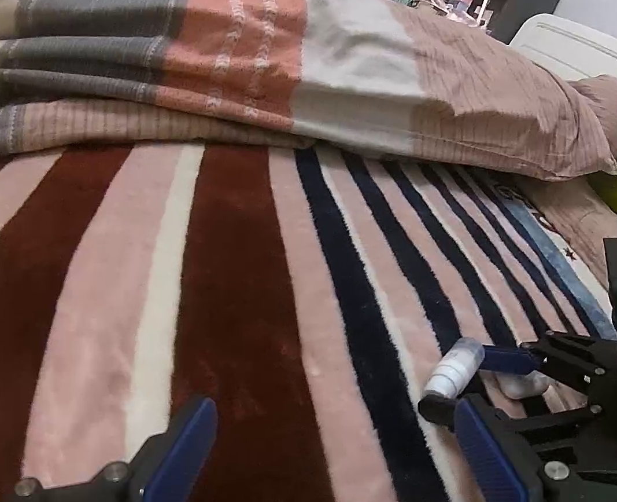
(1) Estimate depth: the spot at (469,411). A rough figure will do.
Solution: 96 mm.
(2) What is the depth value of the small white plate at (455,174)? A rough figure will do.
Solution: Not visible.
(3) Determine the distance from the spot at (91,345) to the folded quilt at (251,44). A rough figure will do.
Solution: 352 mm.
